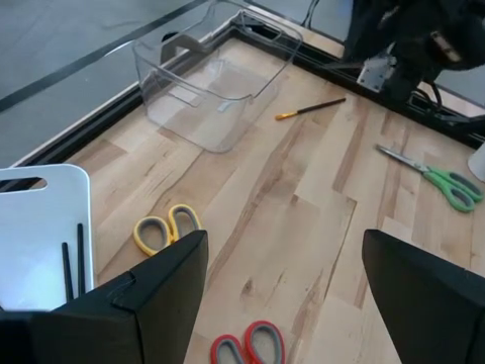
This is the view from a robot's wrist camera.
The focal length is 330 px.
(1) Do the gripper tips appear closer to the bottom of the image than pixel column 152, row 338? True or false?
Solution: False.
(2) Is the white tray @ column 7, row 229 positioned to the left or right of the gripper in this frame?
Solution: Easy: left.
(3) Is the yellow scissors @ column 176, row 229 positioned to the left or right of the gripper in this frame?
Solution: Easy: left.
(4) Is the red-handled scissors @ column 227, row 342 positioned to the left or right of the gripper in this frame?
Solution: Easy: left.
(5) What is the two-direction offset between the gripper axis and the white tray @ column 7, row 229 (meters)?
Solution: The gripper should go 0.274 m left and 0.104 m down.
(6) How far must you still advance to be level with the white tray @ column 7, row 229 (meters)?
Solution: About 0.206 m.
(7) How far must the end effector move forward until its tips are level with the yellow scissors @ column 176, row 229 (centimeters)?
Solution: 23.9 cm or so.
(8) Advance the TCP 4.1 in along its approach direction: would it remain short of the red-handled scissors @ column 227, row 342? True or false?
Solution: true
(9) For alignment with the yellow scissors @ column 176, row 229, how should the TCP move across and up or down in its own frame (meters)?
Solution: Move 0.105 m left and 0.120 m down.
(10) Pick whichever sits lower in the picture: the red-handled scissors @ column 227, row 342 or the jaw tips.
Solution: In the picture, the red-handled scissors @ column 227, row 342 appears lower than the jaw tips.
